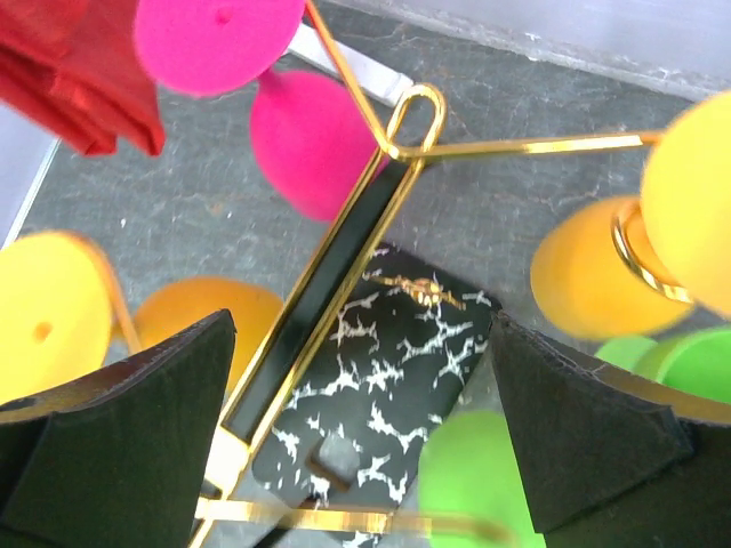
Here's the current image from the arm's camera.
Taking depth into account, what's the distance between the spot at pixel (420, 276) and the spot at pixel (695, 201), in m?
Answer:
~0.284m.
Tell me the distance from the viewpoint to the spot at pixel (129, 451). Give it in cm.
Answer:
~8.3cm.
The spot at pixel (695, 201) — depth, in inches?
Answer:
~5.4in.
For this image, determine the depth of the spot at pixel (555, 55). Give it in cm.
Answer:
~41.7cm.
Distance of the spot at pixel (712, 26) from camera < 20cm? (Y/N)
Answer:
N.
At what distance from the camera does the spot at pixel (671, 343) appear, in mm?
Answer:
~242mm.
